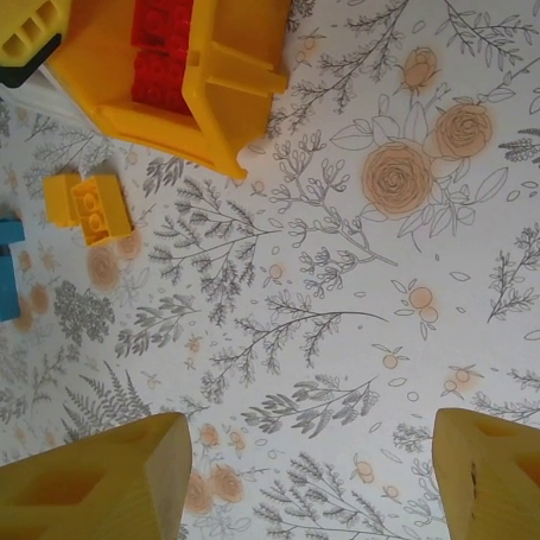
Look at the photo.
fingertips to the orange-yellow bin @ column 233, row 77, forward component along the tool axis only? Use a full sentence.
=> Counting only the direction the gripper points, the orange-yellow bin is ahead of the jaw tips by 0.180 metres.
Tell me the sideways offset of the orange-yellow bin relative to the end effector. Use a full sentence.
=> To be in line with the orange-yellow bin, the fingertips should slide 0.037 metres left.
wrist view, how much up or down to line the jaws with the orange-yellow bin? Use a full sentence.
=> According to the wrist camera, the orange-yellow bin sits relative to the claw's center line at 0.054 metres up.
